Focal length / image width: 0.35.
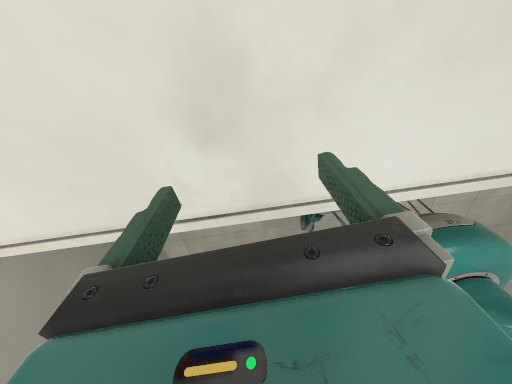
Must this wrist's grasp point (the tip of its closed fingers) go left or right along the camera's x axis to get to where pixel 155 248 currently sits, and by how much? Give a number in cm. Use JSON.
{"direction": "left", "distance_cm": 5.0}

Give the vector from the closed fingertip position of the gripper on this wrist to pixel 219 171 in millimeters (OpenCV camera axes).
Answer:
(-31, -14, 59)

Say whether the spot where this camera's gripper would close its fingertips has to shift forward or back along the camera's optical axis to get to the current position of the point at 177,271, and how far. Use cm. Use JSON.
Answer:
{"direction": "back", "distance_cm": 8.9}

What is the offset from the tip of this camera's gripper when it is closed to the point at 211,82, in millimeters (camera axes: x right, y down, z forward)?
(-30, -84, 15)

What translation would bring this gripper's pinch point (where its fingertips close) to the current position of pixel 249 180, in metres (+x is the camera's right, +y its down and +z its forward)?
(0.001, -0.004, 0.067)

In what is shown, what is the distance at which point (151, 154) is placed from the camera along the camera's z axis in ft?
0.65

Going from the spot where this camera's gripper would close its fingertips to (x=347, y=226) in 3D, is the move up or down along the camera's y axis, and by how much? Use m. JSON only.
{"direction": "down", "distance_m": 0.019}

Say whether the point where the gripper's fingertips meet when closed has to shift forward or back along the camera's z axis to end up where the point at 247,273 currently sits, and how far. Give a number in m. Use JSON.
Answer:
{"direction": "back", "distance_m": 0.095}

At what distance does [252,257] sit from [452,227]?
1.781 feet

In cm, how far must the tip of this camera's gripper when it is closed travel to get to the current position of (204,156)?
7.2

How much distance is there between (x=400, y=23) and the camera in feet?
0.50

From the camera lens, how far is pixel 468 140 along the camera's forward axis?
20.7 centimetres

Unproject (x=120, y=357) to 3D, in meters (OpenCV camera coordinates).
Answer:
(-0.031, 0.038, 0.045)

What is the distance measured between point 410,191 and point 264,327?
0.860 ft

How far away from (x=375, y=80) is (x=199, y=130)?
0.535 feet

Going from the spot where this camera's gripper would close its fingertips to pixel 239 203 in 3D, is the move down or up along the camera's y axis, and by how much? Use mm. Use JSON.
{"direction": "down", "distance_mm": 22}

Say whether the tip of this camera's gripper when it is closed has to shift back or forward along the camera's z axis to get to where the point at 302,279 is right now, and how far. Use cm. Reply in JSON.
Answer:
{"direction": "back", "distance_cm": 10.0}

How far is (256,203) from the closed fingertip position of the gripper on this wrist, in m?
0.09

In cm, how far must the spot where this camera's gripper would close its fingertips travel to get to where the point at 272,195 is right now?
8.5

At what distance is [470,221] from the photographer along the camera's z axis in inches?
16.79
